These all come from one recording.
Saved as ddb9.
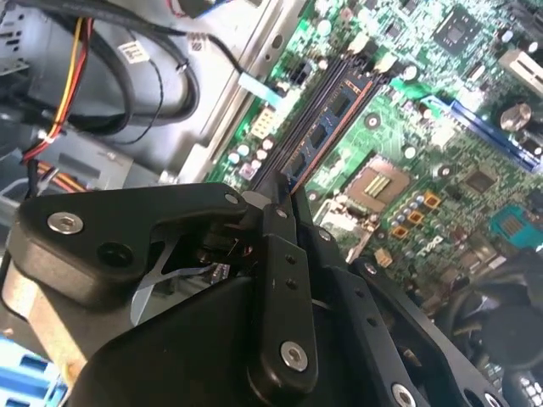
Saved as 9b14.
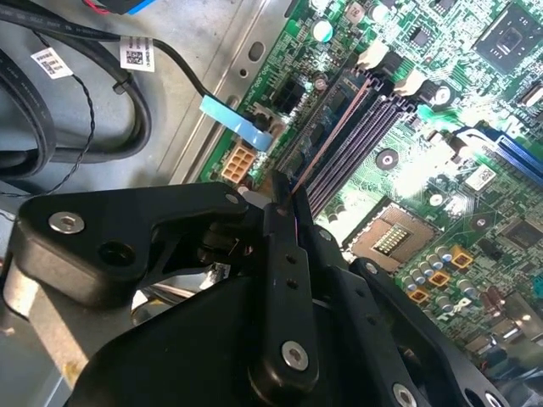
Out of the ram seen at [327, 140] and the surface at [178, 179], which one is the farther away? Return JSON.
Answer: {"answer": "surface at [178, 179]"}
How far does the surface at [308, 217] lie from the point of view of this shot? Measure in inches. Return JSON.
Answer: {"answer_in": 5}
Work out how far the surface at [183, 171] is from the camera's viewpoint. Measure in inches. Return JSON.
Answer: {"answer_in": 8}
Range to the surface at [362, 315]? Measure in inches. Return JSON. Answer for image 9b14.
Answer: {"answer_in": 3}
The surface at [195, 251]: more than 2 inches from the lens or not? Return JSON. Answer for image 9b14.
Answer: {"answer": true}
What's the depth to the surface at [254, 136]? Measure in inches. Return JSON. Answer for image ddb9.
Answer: {"answer_in": 10}
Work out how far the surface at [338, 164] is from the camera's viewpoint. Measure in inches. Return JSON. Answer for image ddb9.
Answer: {"answer_in": 10}
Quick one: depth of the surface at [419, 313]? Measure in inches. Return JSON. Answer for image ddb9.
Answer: {"answer_in": 4}
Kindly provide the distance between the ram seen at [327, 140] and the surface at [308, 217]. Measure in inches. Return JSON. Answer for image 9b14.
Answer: {"answer_in": 2}
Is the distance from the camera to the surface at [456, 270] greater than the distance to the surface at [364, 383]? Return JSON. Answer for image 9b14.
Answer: {"answer": true}
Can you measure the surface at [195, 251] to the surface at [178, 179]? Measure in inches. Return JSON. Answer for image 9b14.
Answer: {"answer_in": 4}
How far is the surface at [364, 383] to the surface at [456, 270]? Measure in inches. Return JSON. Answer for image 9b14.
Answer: {"answer_in": 7}
